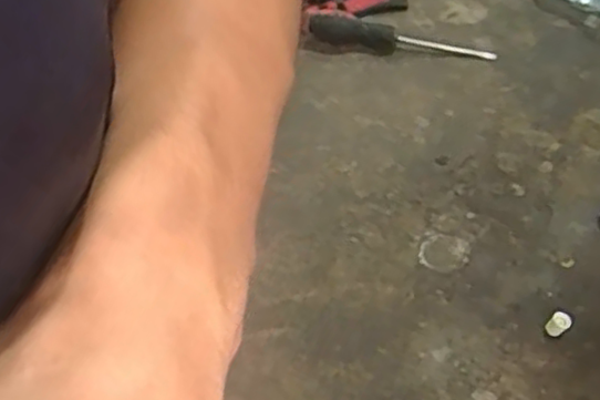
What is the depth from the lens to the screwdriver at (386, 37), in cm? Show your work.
Edge pixels: (310, 14), (493, 62)
True size across the view ≈ 18.5 cm
Size in pixels = √((493 − 310)² + (62 − 14)²) = 189 px
Focal length ≈ 750 px
Distance = focal length × true size / size in pixels = 750 × 18.5 / 189 = 73.4 cm
